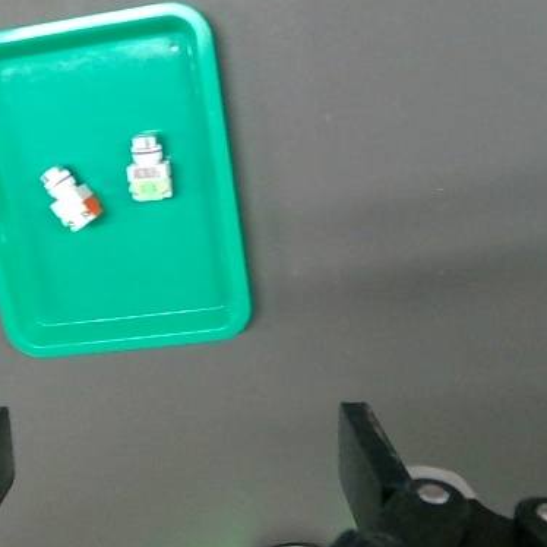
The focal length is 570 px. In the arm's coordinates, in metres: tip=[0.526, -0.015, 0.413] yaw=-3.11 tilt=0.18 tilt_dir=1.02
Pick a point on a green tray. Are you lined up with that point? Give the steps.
Green tray: pixel (164, 297)
Where the gripper would land: (244, 192)
Error right in the image ≈ -0.086 m
Error up in the image ≈ -0.114 m
Image right, in the arm's axes = (cos(yaw), sin(yaw)) = (cos(-3.11), sin(-3.11)) = (-1.000, -0.032)
Image up, in the arm's axes = (-sin(yaw), cos(yaw)) = (0.032, -1.000)
Move = error right × image right + error up × image up = -0.086 × (-1.000, -0.032) + (-0.114) × (0.032, -1.000) = (0.082, 0.117) m
Goal = tip + move = (0.526, -0.015) + (0.082, 0.117) = (0.608, 0.102) m
Distance to move = √(0.082² + 0.117²) = 0.143 m
Lined up (within 0.02 m)? 0.143 ≥ 0.02, so no
